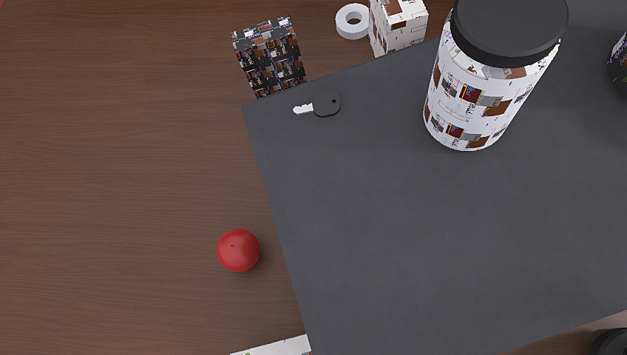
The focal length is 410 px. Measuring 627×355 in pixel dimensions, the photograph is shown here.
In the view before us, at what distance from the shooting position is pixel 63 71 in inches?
33.43

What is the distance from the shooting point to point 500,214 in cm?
32.5

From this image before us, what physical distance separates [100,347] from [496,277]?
1.993 ft

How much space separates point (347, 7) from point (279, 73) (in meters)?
0.238

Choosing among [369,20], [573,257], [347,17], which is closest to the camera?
[573,257]

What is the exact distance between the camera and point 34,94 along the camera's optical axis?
0.837 m

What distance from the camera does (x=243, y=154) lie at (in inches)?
28.58

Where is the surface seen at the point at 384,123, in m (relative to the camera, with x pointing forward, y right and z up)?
(0.367, 0.064, 0.049)

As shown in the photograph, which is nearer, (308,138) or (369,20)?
(308,138)

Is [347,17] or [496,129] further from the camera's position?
[347,17]

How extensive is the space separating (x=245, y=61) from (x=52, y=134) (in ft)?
1.495

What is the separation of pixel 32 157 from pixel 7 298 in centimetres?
26.3

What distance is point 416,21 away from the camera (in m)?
0.604

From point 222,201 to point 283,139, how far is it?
35.7 cm

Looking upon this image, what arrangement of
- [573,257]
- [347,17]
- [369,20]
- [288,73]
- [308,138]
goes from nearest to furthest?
[573,257] → [308,138] → [288,73] → [369,20] → [347,17]

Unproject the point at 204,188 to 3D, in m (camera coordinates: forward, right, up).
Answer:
(0.712, -0.191, -0.019)

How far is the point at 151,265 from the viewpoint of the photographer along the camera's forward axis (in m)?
0.674

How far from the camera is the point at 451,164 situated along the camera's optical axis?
345mm

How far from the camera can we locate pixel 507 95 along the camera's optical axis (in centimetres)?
26.2

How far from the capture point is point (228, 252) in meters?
0.603

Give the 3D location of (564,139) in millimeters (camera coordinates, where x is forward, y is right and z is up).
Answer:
(340, 210, 32)

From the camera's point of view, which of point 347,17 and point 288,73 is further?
point 347,17

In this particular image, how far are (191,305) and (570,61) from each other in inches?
23.30
